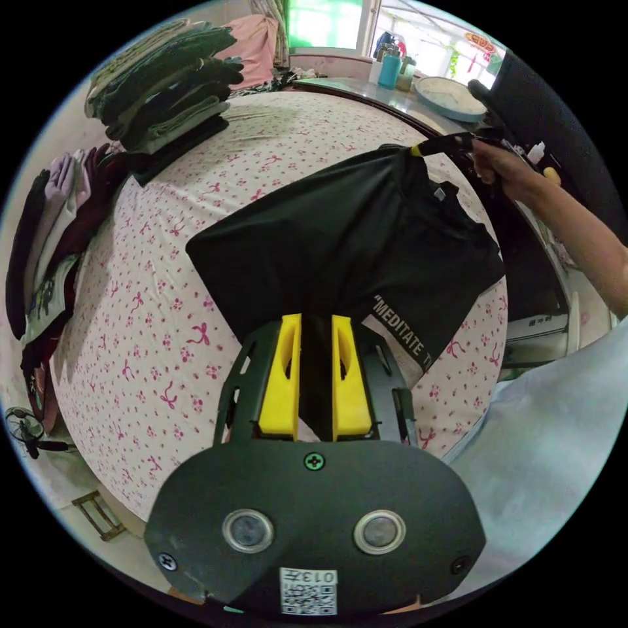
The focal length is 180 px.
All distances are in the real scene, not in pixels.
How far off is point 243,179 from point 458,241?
1.081 feet

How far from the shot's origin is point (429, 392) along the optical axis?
174mm

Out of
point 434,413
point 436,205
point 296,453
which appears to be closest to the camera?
point 296,453

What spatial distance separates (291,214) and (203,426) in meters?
0.251

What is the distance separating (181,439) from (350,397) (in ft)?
0.739

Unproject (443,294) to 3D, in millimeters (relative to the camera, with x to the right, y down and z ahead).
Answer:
(149, -28, 184)

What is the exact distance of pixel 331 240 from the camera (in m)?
0.171

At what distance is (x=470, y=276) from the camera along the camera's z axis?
0.190 metres

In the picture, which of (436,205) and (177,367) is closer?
(177,367)

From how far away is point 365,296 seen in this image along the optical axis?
17.5 centimetres

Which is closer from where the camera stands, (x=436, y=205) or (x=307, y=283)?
(x=307, y=283)

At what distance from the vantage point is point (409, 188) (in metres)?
0.211

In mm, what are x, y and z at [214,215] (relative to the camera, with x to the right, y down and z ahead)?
(-140, -141, 206)

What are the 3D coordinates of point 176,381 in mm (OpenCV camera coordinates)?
(-162, 73, 169)

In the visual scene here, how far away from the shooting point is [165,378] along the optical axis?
169 mm

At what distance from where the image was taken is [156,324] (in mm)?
180

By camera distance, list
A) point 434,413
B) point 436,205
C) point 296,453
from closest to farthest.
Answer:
point 296,453 < point 434,413 < point 436,205

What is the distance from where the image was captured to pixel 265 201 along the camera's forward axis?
0.193m

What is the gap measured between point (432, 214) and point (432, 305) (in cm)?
13.7

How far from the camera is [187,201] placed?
0.703 feet

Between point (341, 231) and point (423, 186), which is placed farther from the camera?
point (423, 186)

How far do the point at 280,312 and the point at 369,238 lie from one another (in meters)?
0.121

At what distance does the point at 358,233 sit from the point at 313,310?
3.75 inches
